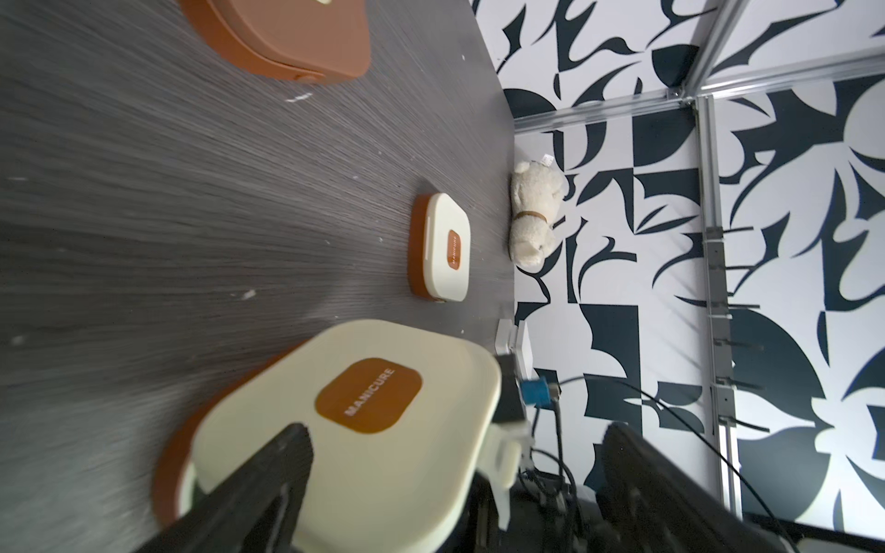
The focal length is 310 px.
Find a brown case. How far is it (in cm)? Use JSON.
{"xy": [302, 41], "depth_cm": 16.0}
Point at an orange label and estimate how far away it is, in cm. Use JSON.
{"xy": [453, 256], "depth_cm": 35.1}
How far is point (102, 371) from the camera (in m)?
0.11
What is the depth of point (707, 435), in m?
0.69
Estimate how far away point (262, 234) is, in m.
0.17
